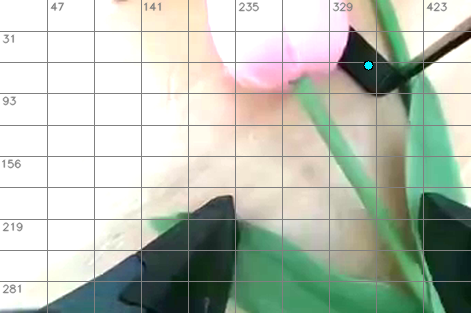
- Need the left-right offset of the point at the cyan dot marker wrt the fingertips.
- 1.2 cm right
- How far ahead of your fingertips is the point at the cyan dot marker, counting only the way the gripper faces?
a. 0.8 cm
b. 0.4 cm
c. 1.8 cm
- c. 1.8 cm
